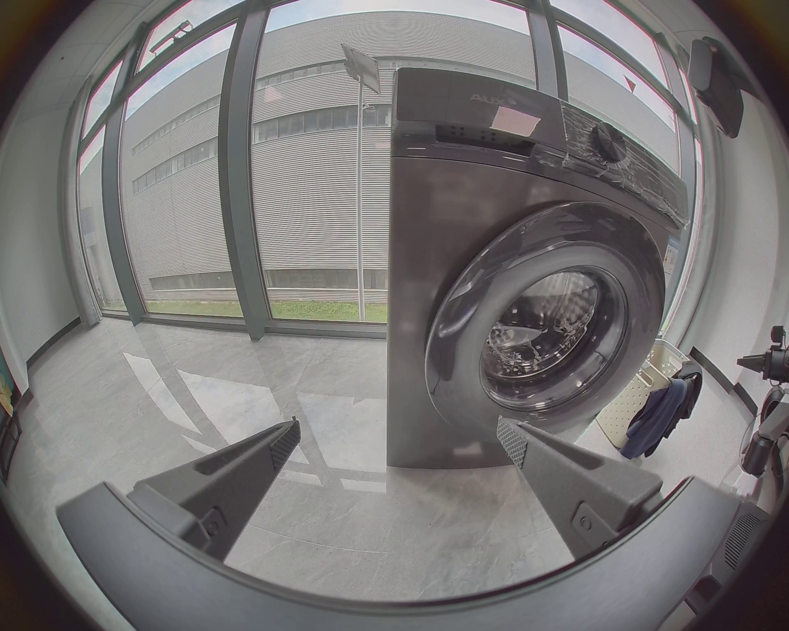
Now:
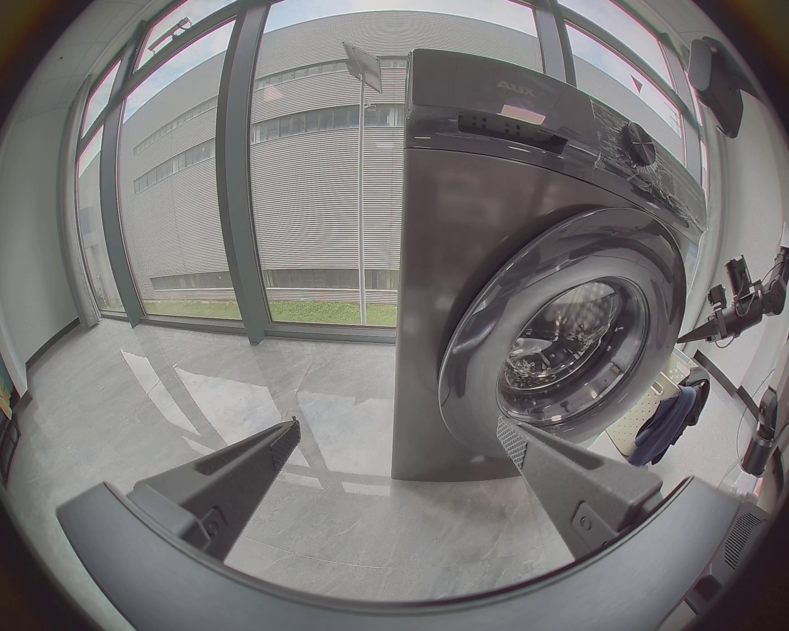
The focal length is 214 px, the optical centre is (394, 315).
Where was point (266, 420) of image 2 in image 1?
[266, 418]
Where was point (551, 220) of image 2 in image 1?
[523, 217]
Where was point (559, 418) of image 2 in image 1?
[543, 404]
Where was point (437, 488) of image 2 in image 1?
[430, 476]
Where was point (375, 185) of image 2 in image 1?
[374, 185]
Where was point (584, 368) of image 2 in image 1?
[570, 357]
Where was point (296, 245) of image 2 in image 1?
[296, 244]
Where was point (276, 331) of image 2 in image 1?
[277, 327]
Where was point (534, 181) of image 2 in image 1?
[506, 182]
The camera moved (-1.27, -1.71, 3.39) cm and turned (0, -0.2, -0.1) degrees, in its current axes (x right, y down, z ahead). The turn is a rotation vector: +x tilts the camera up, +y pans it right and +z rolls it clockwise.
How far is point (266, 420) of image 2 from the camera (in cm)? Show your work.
In image 1: (266, 418)
Lens distortion: too large to triangulate
Estimated depth ≈ 64.9 cm
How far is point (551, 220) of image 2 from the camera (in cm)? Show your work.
In image 1: (523, 217)
Lens distortion: too large to triangulate
Estimated depth ≈ 19.2 cm
